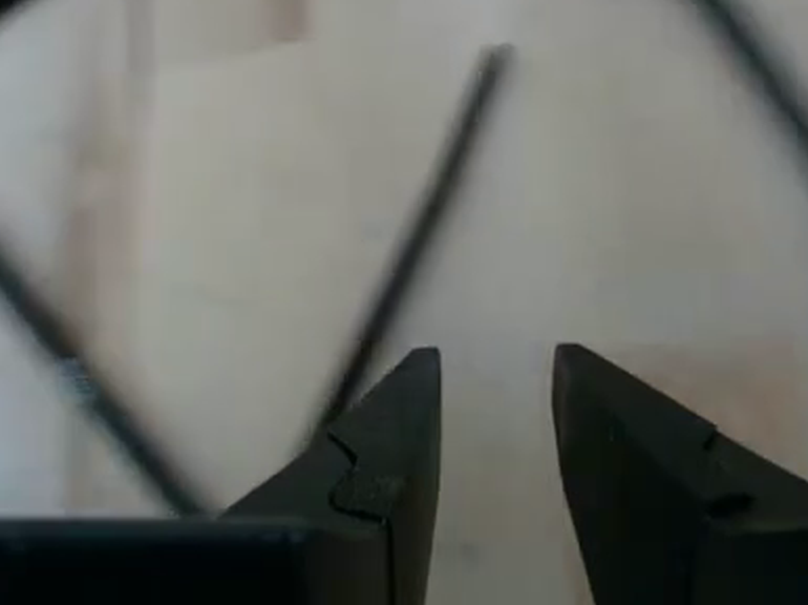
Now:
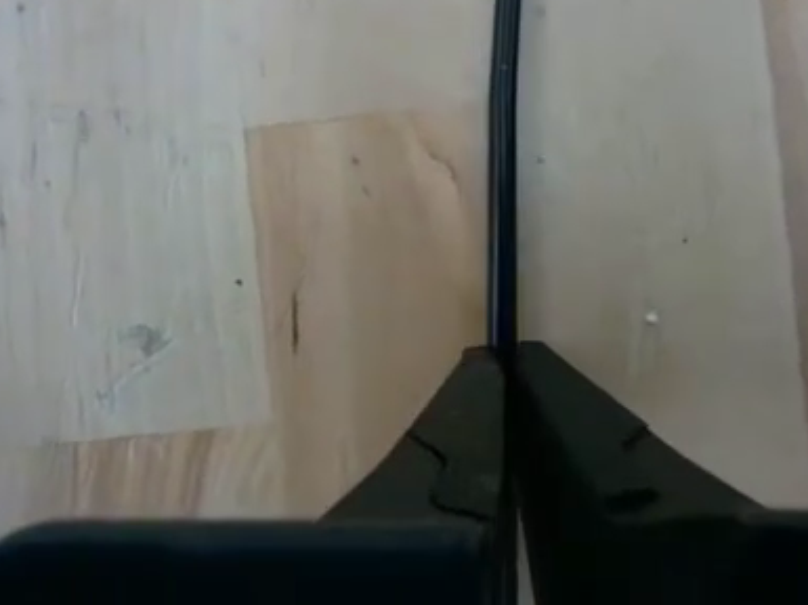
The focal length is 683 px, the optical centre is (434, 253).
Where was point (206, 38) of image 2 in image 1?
[517, 301]
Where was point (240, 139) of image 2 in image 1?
[548, 381]
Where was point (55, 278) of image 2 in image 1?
hidden
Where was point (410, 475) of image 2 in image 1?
on the gripper
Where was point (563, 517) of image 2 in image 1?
on the gripper
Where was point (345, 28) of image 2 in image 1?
[629, 289]
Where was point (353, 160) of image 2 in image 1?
hidden
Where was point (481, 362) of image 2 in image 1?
on the gripper
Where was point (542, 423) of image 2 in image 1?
on the gripper
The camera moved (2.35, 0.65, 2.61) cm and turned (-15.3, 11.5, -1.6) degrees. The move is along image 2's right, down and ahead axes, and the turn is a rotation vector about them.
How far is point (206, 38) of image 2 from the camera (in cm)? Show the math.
Same point in image 1: (517, 301)
Lens distortion: small
Without the rotation = (517, 301) rotated by (15.3, -11.5, 1.6) degrees = (380, 117)
Disparity in x = 380 - 206 = 174 px
Pixels from centre = 380 - 434 = -54 px
Depth = (focal length * move right - pixels from centre * move ahead) / disparity = (683 * 2.35 - (-54) * 2.61) / 174 = (1605.05 - (-140.94)) / 174 = 1745.99 / 174 = 10.0 cm
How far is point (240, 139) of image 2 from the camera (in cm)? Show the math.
Same point in image 1: (548, 381)
Lens distortion: small
Without the rotation = (548, 381) rotated by (15.3, -11.5, 1.6) degrees = (407, 197)
Disparity in x = 407 - 240 = 167 px
Pixels from centre = 407 - 434 = -27 px
Depth = (focal length * move right - pixels from centre * move ahead) / disparity = (683 * 2.35 - (-27) * 2.61) / 167 = (1605.05 - (-70.47)) / 167 = 1675.52 / 167 = 10.0 cm
